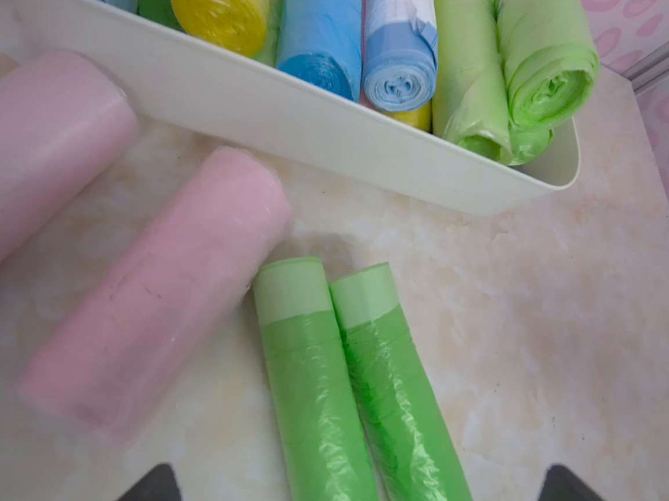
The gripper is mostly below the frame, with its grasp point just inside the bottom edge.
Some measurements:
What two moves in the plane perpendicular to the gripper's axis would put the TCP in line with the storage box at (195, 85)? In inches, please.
left by 3.0 inches, up by 3.0 inches

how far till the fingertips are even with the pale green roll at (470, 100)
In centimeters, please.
approximately 18.7 centimeters

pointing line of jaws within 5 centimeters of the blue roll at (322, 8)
no

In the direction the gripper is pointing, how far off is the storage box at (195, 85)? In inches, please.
approximately 5.4 inches

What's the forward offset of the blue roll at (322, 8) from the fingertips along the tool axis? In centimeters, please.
approximately 16.8 centimeters

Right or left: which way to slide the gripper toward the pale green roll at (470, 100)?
right

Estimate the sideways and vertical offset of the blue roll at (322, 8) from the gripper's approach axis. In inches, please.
left by 0.7 inches, up by 4.2 inches

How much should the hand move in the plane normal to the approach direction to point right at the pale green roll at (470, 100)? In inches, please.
right by 2.6 inches, up by 2.6 inches

